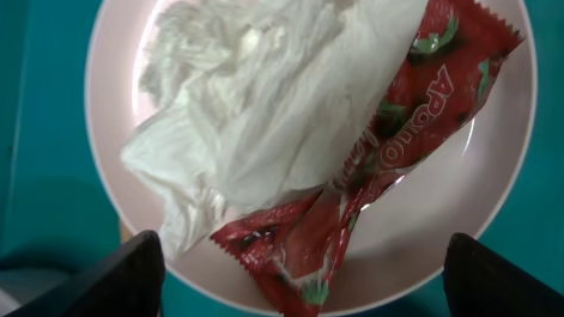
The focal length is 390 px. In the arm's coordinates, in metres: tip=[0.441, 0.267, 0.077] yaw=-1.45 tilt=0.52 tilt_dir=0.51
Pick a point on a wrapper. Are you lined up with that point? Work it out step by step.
Wrapper: pixel (287, 242)
Spot straight below the gripper: (327, 216)
Gap right in the picture ≈ -0.016 m
Gap up in the picture ≈ -0.011 m
Picture right, in the arm's axes = (cos(yaw), sin(yaw)) = (cos(-1.45), sin(-1.45)) = (0.121, -0.993)
Picture up, in the arm's axes = (-sin(yaw), cos(yaw)) = (0.993, 0.121)
Move = gap right × picture right + gap up × picture up = -0.016 × (0.121, -0.993) + (-0.011) × (0.993, 0.121) = (-0.013, 0.015) m
Target = tip + move = (0.441, 0.267) + (-0.013, 0.015) = (0.428, 0.282) m
Distance to move = √((-0.013)² + 0.015²) = 0.01985 m
Lined up (within 0.02 m)? 0.01985 < 0.02, so yes
